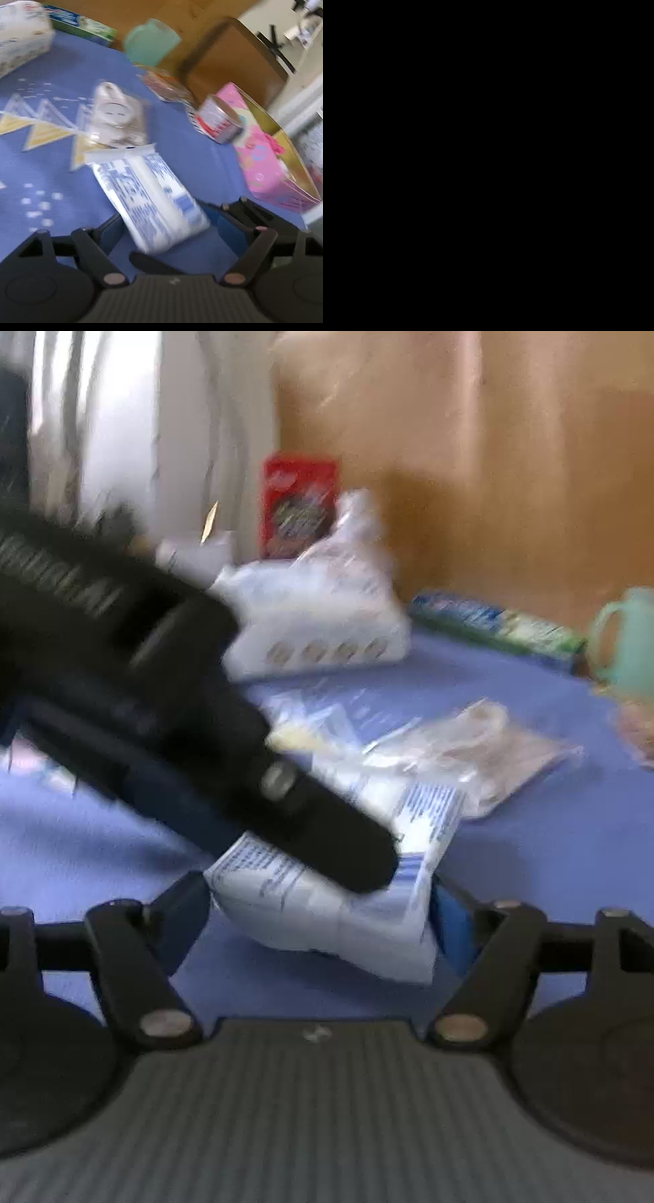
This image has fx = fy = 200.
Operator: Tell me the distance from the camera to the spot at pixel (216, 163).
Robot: 31.1 cm
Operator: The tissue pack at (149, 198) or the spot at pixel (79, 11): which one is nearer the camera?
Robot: The tissue pack at (149, 198)
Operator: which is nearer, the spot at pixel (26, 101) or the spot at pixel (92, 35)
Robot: The spot at pixel (26, 101)
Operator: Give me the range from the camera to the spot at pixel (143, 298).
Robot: 4.8 cm
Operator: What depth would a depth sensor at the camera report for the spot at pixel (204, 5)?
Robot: 38.1 cm
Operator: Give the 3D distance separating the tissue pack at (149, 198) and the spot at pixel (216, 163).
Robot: 18.6 cm
